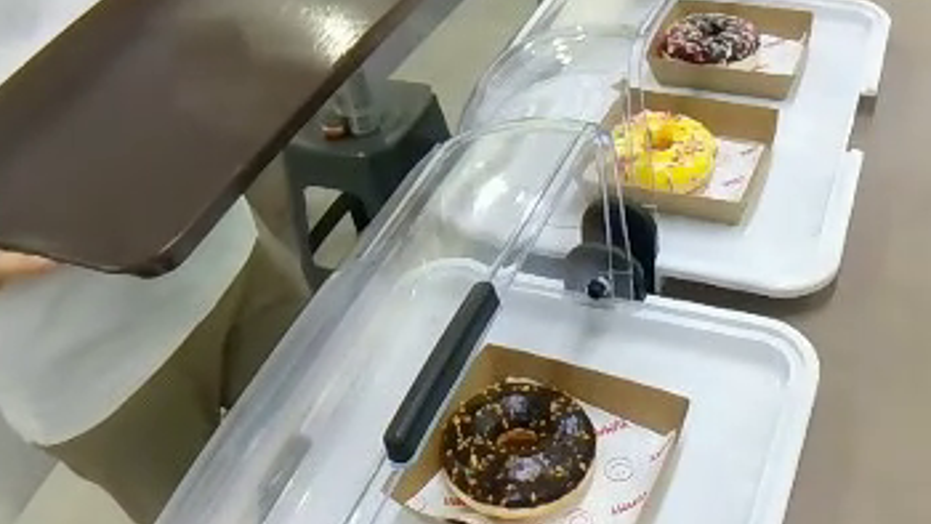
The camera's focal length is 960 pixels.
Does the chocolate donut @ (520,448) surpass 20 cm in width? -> no
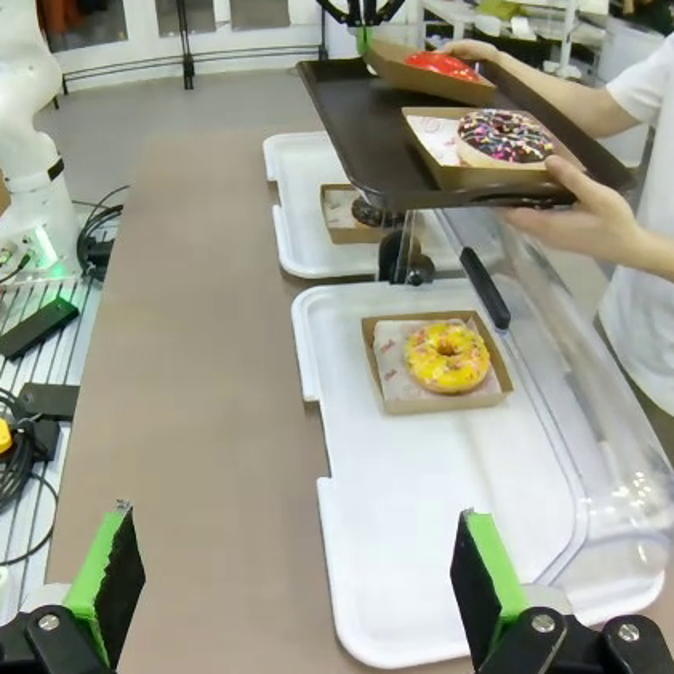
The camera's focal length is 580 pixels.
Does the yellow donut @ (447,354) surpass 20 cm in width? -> no
